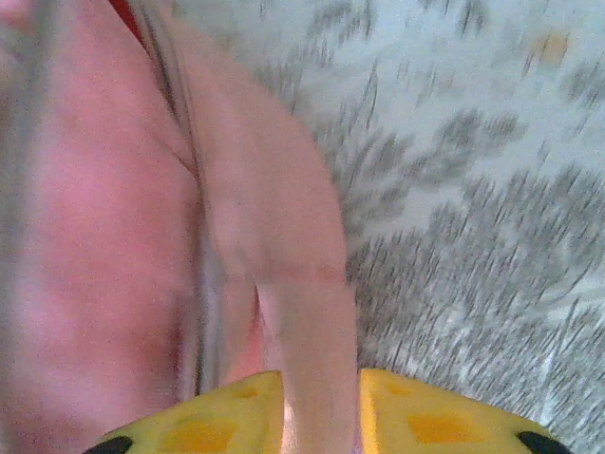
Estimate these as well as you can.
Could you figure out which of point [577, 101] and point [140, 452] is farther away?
Point [577, 101]
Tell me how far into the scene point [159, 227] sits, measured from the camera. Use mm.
~149mm
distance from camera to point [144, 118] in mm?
~155mm
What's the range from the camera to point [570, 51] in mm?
~156mm
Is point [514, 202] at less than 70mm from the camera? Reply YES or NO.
NO
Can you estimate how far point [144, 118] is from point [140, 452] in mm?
~125mm
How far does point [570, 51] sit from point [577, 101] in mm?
~22mm
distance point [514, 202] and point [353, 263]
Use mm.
~66mm
